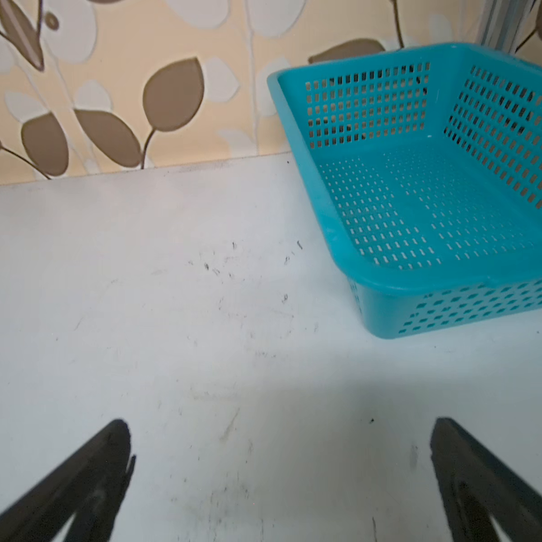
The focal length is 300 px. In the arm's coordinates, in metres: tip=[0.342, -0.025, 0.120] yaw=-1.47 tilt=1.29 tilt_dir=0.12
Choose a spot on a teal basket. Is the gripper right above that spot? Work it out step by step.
Teal basket: pixel (500, 189)
Going straight down, the gripper lands at: (290, 512)
Gap right in the image ≈ 0.241 m
Gap up in the image ≈ 0.260 m
Image right, in the arm's axes = (cos(yaw), sin(yaw)) = (cos(-1.47), sin(-1.47)) = (0.101, -0.995)
Image up, in the arm's axes = (-sin(yaw), cos(yaw)) = (0.995, 0.101)
Move = gap right × image right + gap up × image up = 0.241 × (0.101, -0.995) + 0.260 × (0.995, 0.101) = (0.283, -0.214) m
New position = tip + move = (0.342, -0.025) + (0.283, -0.214) = (0.625, -0.239) m
Distance to move = √(0.283² + (-0.214)²) = 0.355 m
Lined up (within 0.02 m)? 0.355 ≥ 0.02, so no
